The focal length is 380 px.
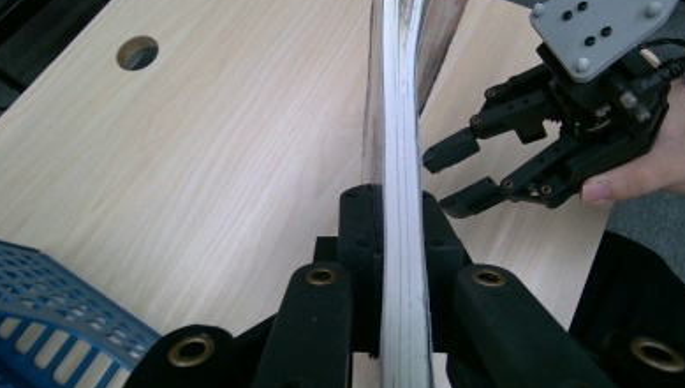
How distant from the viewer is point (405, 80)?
0.089 m

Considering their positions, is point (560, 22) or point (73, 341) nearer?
point (560, 22)

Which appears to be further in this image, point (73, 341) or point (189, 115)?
point (189, 115)

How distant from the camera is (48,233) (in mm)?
375

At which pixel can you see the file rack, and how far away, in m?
(39,313), 0.244 m

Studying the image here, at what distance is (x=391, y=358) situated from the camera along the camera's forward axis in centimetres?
6.3

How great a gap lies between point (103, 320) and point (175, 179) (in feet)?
0.471

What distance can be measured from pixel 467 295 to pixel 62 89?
20.44 inches

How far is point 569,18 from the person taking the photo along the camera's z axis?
19.1 cm

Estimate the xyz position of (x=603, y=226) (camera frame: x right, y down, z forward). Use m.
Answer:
(0.232, 0.029, 0.332)

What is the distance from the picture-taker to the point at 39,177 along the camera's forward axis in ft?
1.308

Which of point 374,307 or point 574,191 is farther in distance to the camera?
point 574,191

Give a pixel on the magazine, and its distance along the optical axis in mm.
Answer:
[400, 147], 83 mm

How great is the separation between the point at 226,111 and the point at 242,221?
0.407ft

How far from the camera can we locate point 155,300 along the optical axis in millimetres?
342

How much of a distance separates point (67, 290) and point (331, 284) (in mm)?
327

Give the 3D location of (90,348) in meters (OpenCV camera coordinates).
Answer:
(-0.218, 0.134, 0.332)

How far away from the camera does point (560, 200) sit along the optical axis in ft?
0.727

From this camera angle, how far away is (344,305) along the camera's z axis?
66 mm
